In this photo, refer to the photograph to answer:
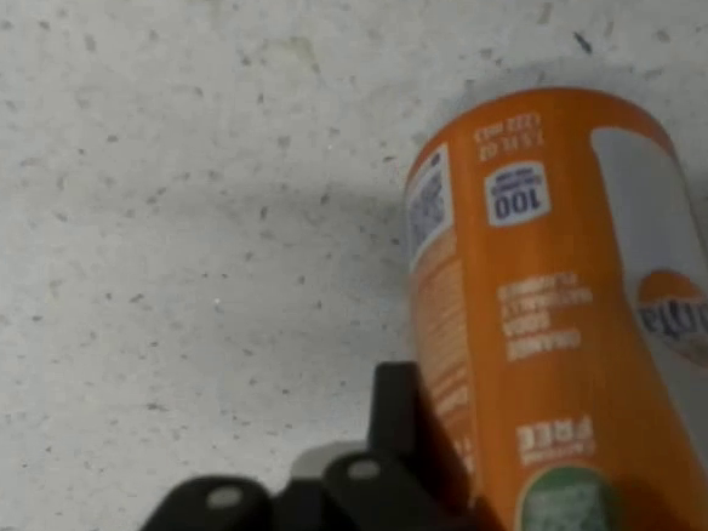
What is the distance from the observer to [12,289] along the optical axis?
23.6 cm

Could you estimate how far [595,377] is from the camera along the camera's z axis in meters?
0.128

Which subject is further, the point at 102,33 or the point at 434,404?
the point at 102,33

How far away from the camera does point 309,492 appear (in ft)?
0.402

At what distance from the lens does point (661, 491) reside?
0.117 meters

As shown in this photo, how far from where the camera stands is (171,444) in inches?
11.42

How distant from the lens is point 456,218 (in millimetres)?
159

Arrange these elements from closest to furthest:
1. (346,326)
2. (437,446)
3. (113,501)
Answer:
(437,446) < (346,326) < (113,501)

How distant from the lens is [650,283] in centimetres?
13.9

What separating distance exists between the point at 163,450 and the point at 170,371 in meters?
0.043

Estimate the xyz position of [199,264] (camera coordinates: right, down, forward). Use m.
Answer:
(-0.039, 0.000, 0.231)

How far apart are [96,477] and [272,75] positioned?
17.3 centimetres

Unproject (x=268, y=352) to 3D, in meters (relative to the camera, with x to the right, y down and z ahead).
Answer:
(-0.025, 0.025, 0.257)

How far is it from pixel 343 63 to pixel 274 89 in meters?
0.016

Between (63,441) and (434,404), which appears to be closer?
(434,404)

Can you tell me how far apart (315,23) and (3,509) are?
0.223 m

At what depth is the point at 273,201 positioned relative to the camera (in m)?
0.216

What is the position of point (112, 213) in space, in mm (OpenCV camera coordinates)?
(-58, -12, 218)

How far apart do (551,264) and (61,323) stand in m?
0.153

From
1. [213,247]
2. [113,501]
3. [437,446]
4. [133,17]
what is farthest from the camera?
[113,501]

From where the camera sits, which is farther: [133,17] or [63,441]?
[63,441]

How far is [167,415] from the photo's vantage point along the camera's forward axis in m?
0.278
